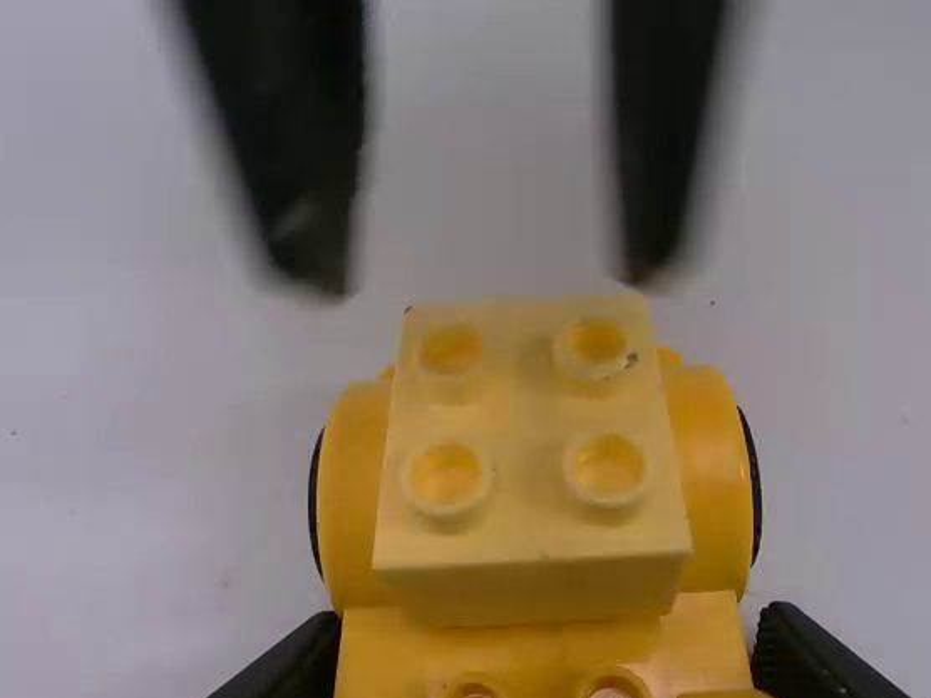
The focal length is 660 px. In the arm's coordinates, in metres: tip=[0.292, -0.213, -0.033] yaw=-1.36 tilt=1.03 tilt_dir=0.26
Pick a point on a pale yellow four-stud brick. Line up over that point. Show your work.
Pale yellow four-stud brick: pixel (528, 581)
Spot straight below the gripper: (553, 645)
Error right in the image ≈ 0.000 m
Error up in the image ≈ 0.000 m
Image right, in the arm's axes = (cos(yaw), sin(yaw)) = (cos(-1.36), sin(-1.36)) = (0.209, -0.978)
Image up, in the arm's axes = (-sin(yaw), cos(yaw)) = (0.978, 0.209)
Move = error right × image right + error up × image up = 0.000 × (0.209, -0.978) + 0.000 × (0.978, 0.209) = (0.000, 0.000) m
Goal = tip + move = (0.292, -0.213) + (0.000, 0.000) = (0.292, -0.213) m
Distance to move = √(0.000² + 0.000²) = 0.000 m
Lined up to begin with (within 0.02 m)? 0.000 < 0.02, so yes
